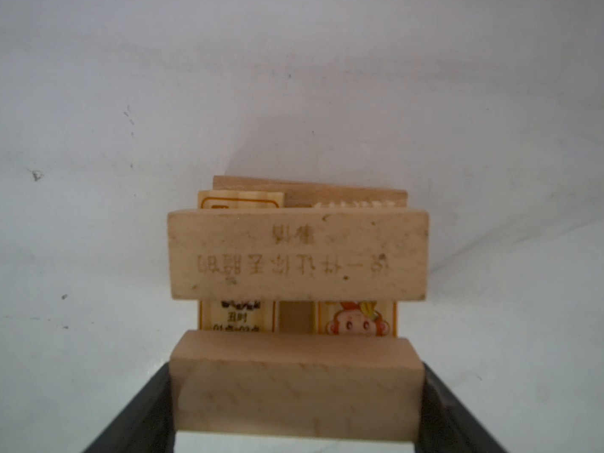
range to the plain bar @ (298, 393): 9 centimeters
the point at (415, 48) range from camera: 12 centimeters
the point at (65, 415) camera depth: 14 centimeters
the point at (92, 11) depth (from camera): 11 centimeters
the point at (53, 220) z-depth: 12 centimeters
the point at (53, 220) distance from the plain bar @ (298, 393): 13 centimeters
